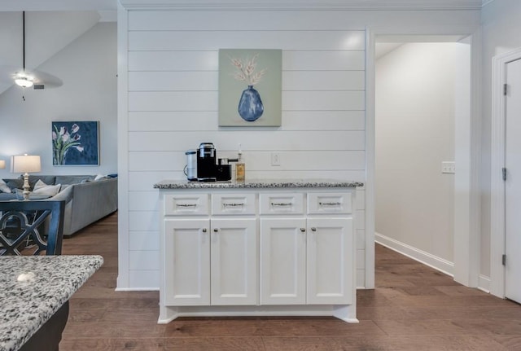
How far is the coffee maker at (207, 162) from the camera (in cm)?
229.9
